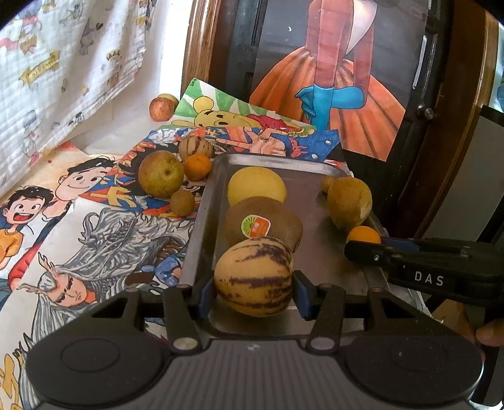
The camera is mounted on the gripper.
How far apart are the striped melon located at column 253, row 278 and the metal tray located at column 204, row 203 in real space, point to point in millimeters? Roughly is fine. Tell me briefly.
Just about 132 millimetres.
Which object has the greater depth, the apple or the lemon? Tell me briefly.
the apple
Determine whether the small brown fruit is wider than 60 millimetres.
no
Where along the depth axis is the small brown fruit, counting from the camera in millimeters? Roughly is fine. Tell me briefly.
225 millimetres from the camera.
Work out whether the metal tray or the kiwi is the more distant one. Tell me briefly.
I'd go with the metal tray.
